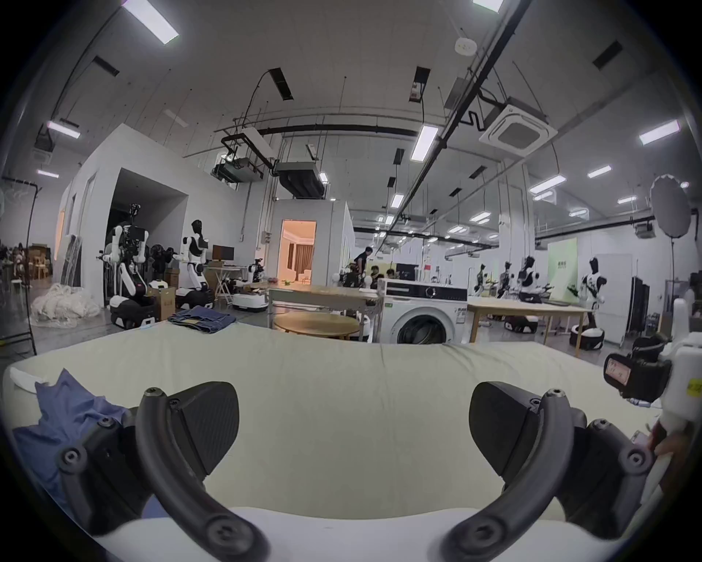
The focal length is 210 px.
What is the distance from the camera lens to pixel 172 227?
3570 millimetres

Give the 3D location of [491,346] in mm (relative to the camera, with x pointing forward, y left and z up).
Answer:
(843, -685, -318)

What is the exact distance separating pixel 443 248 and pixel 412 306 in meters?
7.16

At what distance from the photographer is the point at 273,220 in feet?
20.63

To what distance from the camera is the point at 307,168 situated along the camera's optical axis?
4.71 metres

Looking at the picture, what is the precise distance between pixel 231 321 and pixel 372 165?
26.898ft

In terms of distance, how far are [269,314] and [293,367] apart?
1.19m

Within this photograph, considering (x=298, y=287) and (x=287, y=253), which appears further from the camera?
(x=287, y=253)

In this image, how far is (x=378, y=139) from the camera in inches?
220.97

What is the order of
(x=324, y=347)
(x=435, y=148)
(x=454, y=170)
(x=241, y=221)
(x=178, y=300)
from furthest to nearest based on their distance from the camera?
(x=454, y=170), (x=241, y=221), (x=435, y=148), (x=178, y=300), (x=324, y=347)

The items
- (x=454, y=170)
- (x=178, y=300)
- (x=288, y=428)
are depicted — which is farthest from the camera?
(x=454, y=170)

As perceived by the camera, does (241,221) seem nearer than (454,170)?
Yes

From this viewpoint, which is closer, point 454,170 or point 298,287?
point 298,287

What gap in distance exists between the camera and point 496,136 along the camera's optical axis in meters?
2.27

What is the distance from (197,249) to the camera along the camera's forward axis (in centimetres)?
289.8

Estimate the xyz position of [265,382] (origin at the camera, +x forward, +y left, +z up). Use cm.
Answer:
(46.7, 22.0, -26.0)

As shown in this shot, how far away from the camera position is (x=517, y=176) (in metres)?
5.05

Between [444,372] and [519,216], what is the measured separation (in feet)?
23.85

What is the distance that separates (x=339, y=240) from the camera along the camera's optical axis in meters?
6.36

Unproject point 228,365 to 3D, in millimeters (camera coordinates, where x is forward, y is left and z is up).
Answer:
(507, 356, -243)

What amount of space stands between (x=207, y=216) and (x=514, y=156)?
9223mm

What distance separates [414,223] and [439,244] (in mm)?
1342

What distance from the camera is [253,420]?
1.029ft
